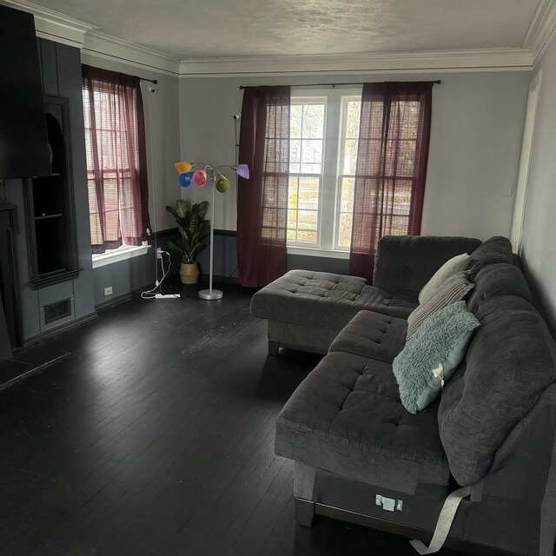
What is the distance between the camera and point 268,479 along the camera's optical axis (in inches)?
95.8

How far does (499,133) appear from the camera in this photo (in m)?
4.68

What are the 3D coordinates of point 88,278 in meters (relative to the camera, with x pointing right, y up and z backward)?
(-1.74, 0.00, -4.53)

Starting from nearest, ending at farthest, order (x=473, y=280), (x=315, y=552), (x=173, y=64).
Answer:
1. (x=315, y=552)
2. (x=473, y=280)
3. (x=173, y=64)

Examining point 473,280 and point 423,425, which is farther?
point 473,280

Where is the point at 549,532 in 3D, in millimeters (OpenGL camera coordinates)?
(875, -819, -1596)

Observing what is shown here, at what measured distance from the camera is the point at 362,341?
2.92m

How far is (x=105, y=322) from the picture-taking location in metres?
4.56

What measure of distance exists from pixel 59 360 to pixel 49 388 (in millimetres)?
478

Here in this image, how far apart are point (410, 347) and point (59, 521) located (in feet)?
5.66

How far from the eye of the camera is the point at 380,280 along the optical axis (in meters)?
4.27

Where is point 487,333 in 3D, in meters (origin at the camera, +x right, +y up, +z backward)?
(0.80, -0.21, -1.88)

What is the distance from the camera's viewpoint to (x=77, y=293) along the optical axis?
14.5 feet

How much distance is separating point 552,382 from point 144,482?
1.84m

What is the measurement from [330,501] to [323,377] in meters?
0.57

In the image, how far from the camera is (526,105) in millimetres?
4551

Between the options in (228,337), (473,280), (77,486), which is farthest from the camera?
(228,337)

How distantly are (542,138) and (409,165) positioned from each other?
5.20 ft

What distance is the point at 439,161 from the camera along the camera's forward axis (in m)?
4.90

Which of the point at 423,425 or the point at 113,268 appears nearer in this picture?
the point at 423,425

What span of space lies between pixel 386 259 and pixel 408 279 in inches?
10.1

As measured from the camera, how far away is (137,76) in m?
5.03
